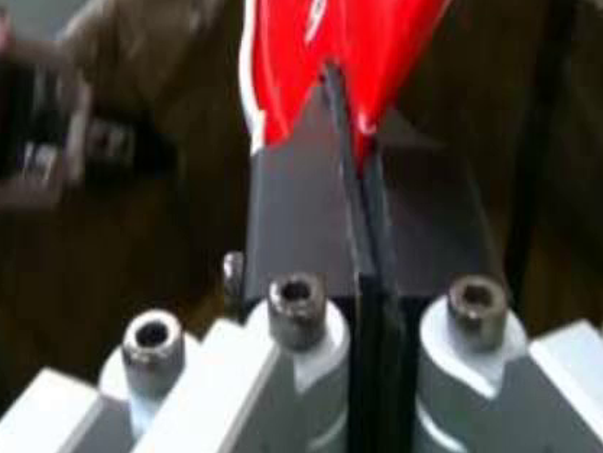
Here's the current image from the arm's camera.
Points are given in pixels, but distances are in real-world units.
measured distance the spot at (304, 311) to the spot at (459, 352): 2 centimeters
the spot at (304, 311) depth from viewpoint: 9 centimeters
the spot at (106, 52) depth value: 25 centimeters
